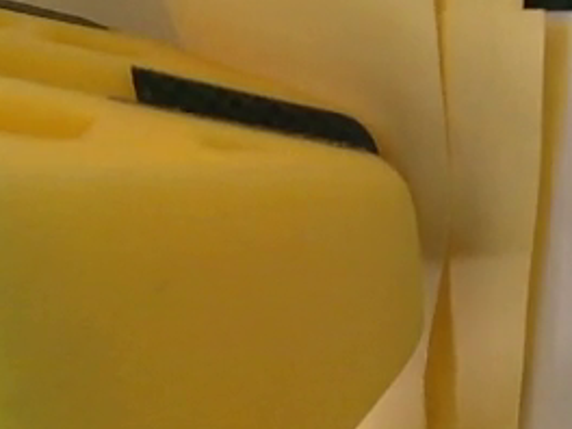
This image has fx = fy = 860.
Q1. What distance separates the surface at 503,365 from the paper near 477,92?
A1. approx. 0.9 inches

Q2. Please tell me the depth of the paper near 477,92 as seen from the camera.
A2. approx. 2.9 inches

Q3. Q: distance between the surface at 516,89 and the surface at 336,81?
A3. approx. 0.7 inches

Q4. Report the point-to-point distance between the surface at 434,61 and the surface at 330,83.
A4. approx. 0.5 inches

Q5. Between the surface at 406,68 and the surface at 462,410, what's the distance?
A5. approx. 1.2 inches

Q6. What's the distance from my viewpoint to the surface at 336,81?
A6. approx. 3.2 inches

